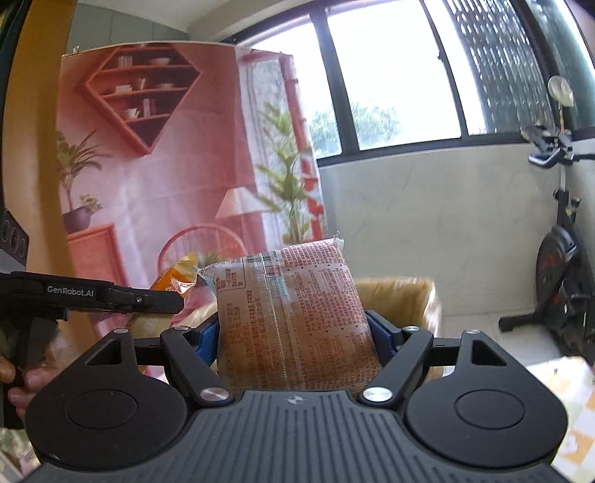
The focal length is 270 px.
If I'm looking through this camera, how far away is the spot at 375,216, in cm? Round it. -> The depth is 148 centimeters.
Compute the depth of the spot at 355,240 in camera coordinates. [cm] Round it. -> Maybe 157 centimeters.
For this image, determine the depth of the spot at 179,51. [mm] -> Its depth is about 901 millimeters.
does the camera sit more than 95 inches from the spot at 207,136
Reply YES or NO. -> NO
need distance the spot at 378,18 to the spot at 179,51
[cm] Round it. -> That's roughly 120 centimeters.
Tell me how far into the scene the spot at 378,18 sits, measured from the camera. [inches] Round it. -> Approximately 48 inches.
